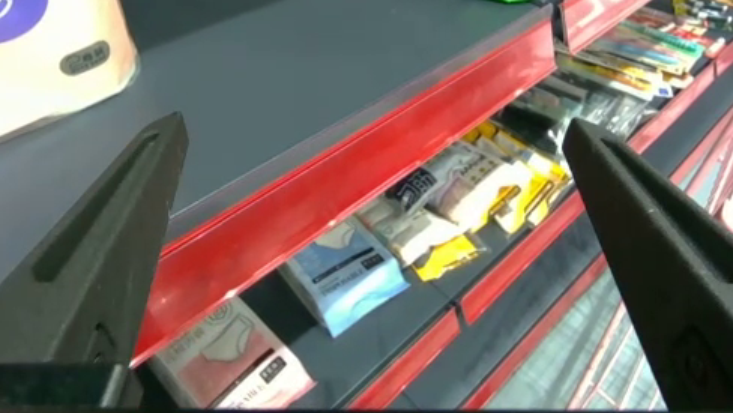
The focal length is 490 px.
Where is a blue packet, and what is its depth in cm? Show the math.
Pixel: (344, 275)
Endpoints: (306, 305), (384, 246)
Size in the image = sqrt((384 - 306)**2 + (305 - 246)**2) = 98 px
Actual size ~ 12.5 cm
Distance = focal length * actual size / size in the image = 490 * 12.5 / 98 = 62.5 cm
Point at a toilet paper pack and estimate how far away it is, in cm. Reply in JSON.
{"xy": [227, 367], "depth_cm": 52.9}
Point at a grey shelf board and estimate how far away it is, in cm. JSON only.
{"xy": [301, 26], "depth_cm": 33.9}
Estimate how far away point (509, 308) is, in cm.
101.7
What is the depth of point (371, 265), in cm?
62.4
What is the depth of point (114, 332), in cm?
8.6
